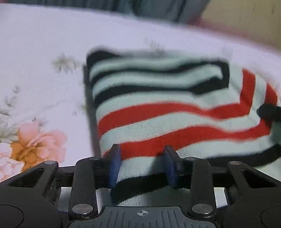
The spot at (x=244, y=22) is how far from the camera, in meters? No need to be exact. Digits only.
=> 1.66
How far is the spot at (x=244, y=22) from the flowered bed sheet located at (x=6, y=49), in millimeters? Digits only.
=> 2017
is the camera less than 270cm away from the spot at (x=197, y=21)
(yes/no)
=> Yes.
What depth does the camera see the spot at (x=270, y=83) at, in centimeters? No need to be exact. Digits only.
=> 46
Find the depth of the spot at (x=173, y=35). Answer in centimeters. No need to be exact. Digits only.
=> 47
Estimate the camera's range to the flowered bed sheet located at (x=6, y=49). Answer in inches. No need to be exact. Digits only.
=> 10
